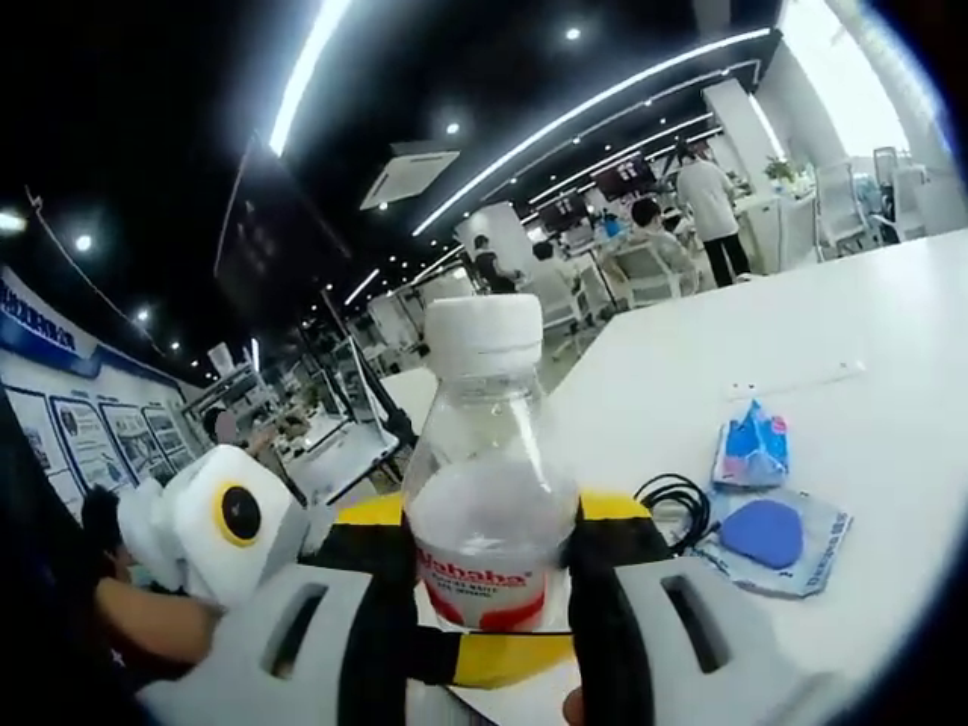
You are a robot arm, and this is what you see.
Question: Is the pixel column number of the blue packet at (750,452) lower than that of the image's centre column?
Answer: no

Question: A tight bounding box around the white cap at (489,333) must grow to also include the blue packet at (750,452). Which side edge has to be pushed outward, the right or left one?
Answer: right

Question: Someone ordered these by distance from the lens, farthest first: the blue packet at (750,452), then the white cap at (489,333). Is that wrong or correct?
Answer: correct

